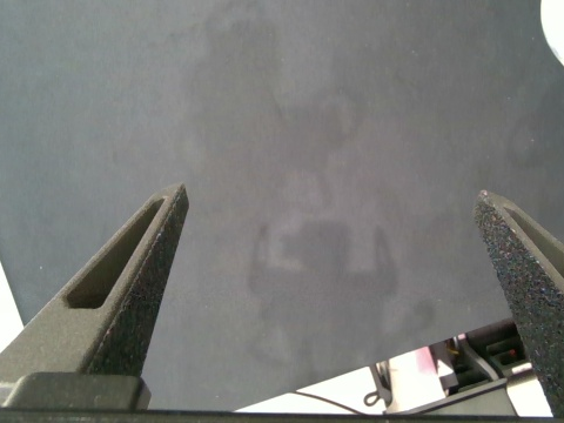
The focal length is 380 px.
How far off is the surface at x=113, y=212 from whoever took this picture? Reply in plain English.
It's about 36 centimeters away.
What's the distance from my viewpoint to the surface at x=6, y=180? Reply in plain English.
Maybe 37 centimeters.
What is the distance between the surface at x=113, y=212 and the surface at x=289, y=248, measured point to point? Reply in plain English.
Approximately 17 centimeters.
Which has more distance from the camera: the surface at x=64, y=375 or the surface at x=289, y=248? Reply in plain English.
The surface at x=289, y=248 is further.
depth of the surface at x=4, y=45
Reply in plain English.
Close to 37 centimeters.
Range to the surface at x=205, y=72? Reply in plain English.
That's 35 centimeters.
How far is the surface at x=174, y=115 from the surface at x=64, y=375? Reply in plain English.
About 32 centimeters.
